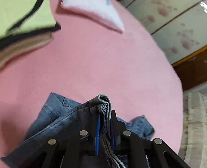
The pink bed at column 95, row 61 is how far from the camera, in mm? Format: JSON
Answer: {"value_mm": 347}
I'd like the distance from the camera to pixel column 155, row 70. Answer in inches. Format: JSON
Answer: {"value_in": 25.1}
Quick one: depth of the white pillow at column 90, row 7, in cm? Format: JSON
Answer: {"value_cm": 39.3}
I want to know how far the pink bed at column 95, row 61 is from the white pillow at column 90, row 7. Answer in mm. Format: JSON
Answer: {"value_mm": 306}
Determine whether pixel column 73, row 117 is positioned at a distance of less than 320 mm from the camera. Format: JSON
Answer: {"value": true}
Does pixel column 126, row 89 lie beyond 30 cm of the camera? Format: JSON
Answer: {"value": true}
